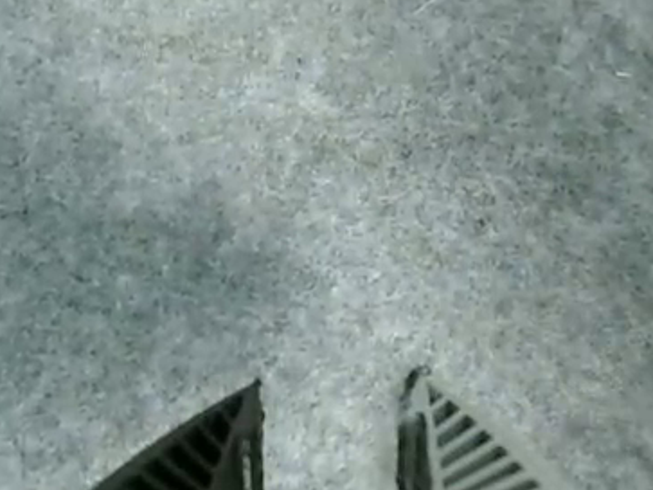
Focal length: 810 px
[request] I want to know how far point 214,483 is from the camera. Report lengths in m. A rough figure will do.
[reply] Around 0.10 metres.
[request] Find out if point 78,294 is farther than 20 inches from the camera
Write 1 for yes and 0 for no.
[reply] 0
